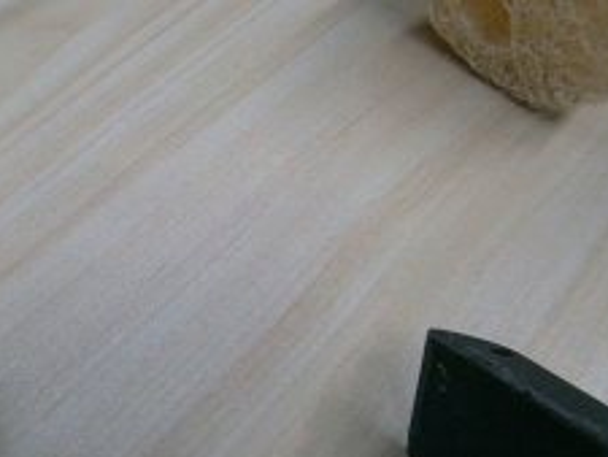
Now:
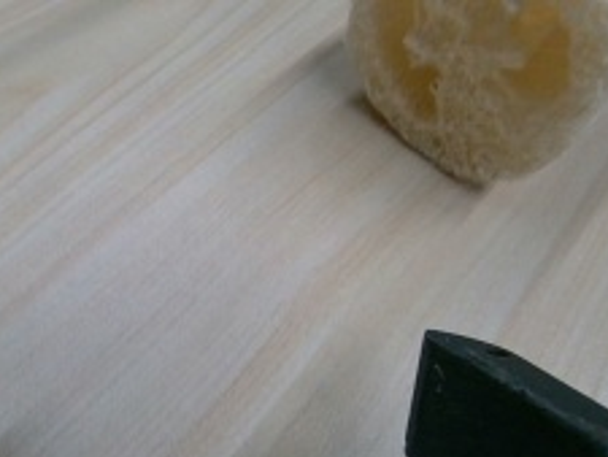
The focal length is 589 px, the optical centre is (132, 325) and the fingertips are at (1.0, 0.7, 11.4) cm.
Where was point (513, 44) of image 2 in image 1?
out of view
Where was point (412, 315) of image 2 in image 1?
[479, 250]
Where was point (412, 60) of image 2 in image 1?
out of view
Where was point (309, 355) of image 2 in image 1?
[363, 292]
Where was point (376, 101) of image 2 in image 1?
[440, 26]
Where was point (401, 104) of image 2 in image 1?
[468, 26]
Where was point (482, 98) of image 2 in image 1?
[565, 9]
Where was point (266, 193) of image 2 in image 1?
[316, 125]
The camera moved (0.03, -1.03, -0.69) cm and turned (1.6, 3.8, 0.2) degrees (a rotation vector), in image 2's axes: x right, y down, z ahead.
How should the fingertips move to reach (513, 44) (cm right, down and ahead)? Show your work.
Same point in image 1: out of view, so can't triangulate
Estimated depth ≈ 12.3 cm
Right of the camera = (x − centre x) × depth / focal length = (513 − 132) × 12.3 / 589 = 8.0 cm
Down from the camera = (y − centre y) × depth / focal length = (44 − 325) × 12.3 / 589 = -5.9 cm
From the fingertips = (right, down, depth) − fingertips = (8.0, -5.9, 12.3) − (1.0, 0.7, 11.4) = (7.0, -6.6, 0.9) cm
Between the fingers? no
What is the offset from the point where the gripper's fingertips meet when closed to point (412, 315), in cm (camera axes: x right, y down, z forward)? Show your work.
Same point in image 1: (479, 250)
Lens distortion: small
Without the rotation = (479, 250) rotated by (-1.6, -3.8, -0.2) degrees = (427, 268)
Disparity in y = 268 − 315 = -47 px
Pixels from centre = 268 − 325 = -57 px
Depth = (focal length × move down − pixels from centre × move ahead) / disparity = (589 × (-1.03) − (-57) × (-0.69)) / (-47) = (-606.67 − 39.33) / (-47) = -646 / (-47) = 13.7 cm
Right of the camera = (x − centre x) × depth / focal length = (412 − 132) × 13.7 / 589 = 6.5 cm
Down from the camera = (y − centre y) × depth / focal length = (315 − 325) × 13.7 / 589 = -0.2 cm
From the fingertips = (right, down, depth) − fingertips = (6.5, -0.2, 13.7) − (1.0, 0.7, 11.4) = (5.5, -0.9, 2.3) cm
Between the fingers? no
